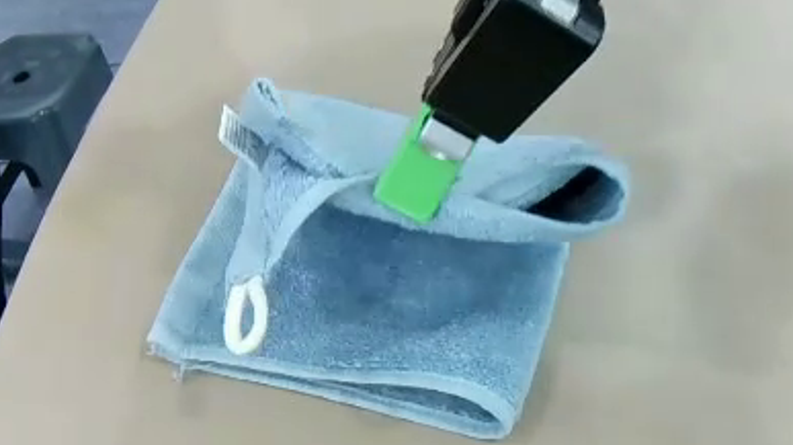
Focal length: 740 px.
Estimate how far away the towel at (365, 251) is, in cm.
37.5
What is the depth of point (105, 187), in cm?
37.6
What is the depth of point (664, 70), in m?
0.489
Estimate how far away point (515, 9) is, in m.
0.176
